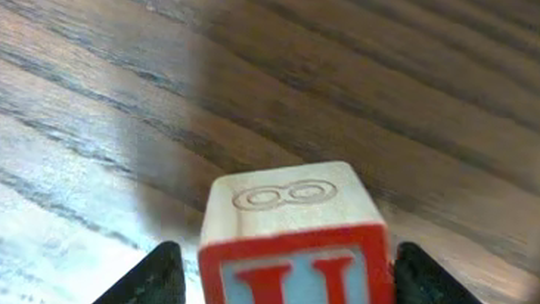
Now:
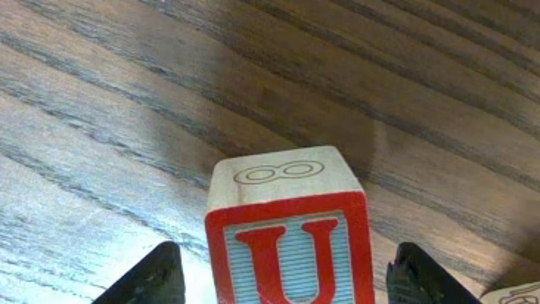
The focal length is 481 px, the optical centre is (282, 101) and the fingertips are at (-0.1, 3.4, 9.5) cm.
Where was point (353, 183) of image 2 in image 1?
[370, 210]
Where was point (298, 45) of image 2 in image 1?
[308, 48]
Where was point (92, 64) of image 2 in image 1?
[73, 68]
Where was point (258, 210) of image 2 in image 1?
[261, 243]
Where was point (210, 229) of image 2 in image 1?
[204, 266]
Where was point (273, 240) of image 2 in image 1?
[278, 280]
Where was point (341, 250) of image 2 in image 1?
[357, 292]
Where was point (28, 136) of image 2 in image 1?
[3, 149]
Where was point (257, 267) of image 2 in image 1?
out of view
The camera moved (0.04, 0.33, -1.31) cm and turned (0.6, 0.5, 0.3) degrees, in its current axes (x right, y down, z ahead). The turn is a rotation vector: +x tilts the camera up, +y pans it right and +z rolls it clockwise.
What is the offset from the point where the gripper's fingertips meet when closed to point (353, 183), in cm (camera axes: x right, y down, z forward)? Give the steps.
Match in image 1: (370, 210)
Lens distortion: small
With the camera's turn undone = (370, 210) rotated by (-0.6, -0.5, -0.3) degrees = (366, 215)
Parallax in y = 215 - 183 = 32 px
Pixels from centre = 215 - 101 = 114 px
Depth = (focal length · move down - pixels from centre · move ahead) / parallax = (481 · 0.33 - 114 · (-1.31)) / 32 = (158.73 - (-149.34)) / 32 = 308.07 / 32 = 9.6 cm
Right of the camera = (x - centre x) · depth / focal length = (353 - 282) · 9.6 / 481 = 1.4 cm
Down from the camera = (y - centre y) · depth / focal length = (183 - 101) · 9.6 / 481 = 1.6 cm
Offset = (right, down, depth) - fingertips = (1.4, 1.6, 9.6) - (-0.1, 3.4, 9.5) = (1.5, -1.8, 0.1) cm
Would the fingertips close on that exact spot? maybe
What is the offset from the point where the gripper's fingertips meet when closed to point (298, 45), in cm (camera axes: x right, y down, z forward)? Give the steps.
Match in image 1: (308, 48)
Lens distortion: small
With the camera's turn undone = (308, 48) rotated by (-0.6, -0.5, -0.3) degrees = (304, 53)
Parallax in y = 53 - 45 = 8 px, too small to triangulate
Depth by eye ≈ 11.3 cm
Right of the camera = (x - centre x) · depth / focal length = (298 - 282) · 11.3 / 481 = 0.4 cm
Down from the camera = (y - centre y) · depth / focal length = (45 - 101) · 11.3 / 481 = -1.3 cm
Offset = (right, down, depth) - fingertips = (0.4, -1.3, 11.3) - (-0.1, 3.4, 9.5) = (0.5, -4.7, 1.8) cm
Would the fingertips close on that exact spot? no
